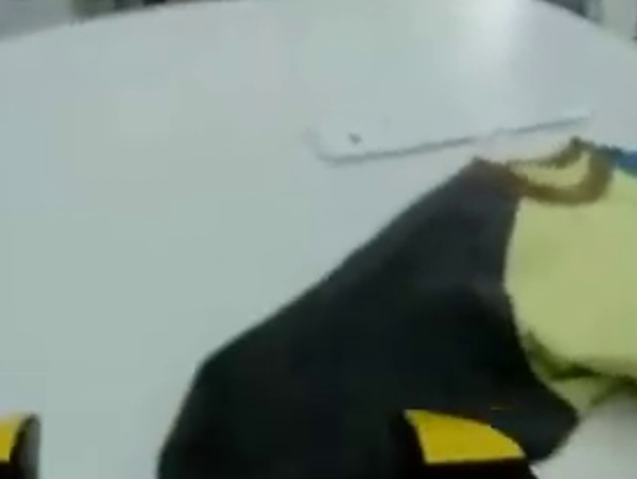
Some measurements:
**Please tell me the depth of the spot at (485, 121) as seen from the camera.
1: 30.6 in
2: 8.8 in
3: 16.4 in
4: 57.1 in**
3

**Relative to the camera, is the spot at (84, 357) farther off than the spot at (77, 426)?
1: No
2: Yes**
2

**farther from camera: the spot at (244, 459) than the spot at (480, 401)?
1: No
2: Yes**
1

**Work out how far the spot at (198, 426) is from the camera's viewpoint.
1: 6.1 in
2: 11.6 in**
1

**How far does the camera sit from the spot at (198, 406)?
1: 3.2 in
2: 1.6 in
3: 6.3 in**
3

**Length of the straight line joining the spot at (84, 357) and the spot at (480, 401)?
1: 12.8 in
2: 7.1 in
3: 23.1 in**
2

